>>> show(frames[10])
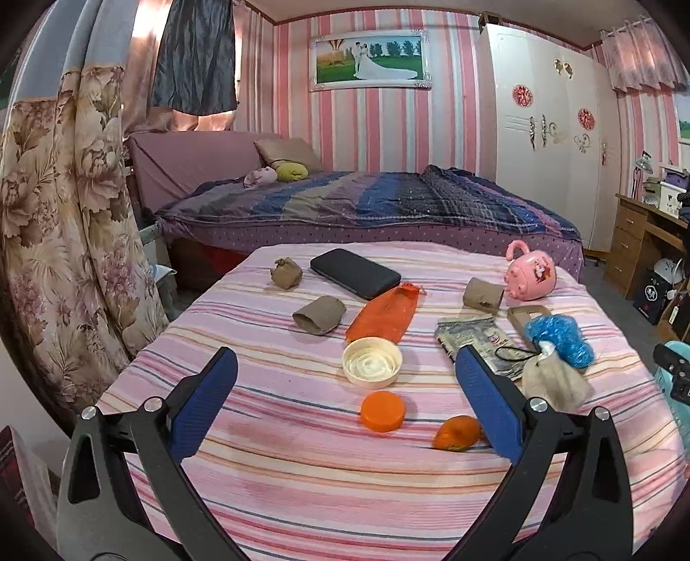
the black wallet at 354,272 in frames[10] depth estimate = 44.2 cm
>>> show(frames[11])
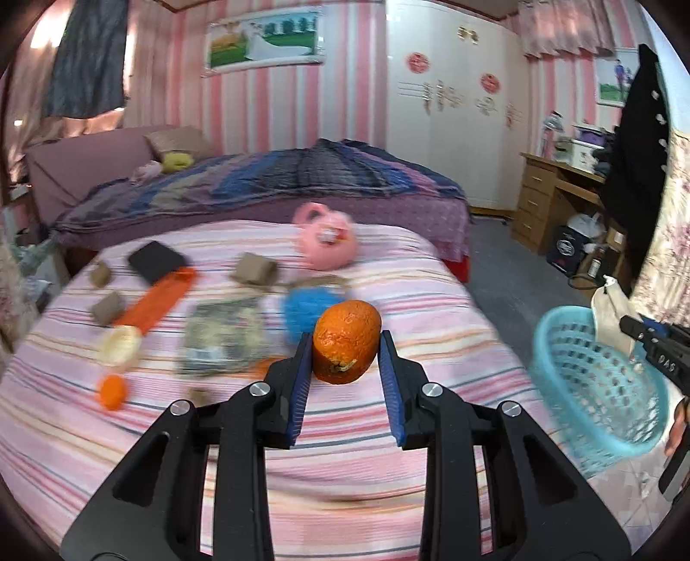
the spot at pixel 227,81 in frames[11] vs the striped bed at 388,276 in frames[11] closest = the striped bed at 388,276 in frames[11]
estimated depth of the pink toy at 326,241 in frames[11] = 35.0 cm
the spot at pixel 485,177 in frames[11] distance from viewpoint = 224.8 cm
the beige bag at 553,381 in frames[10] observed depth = 17.3 cm
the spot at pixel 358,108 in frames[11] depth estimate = 241.7 cm
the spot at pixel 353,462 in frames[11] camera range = 15.3 cm
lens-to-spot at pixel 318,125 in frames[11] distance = 248.0 cm
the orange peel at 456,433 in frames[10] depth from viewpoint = 17.0 cm
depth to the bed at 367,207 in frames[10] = 101.1 cm
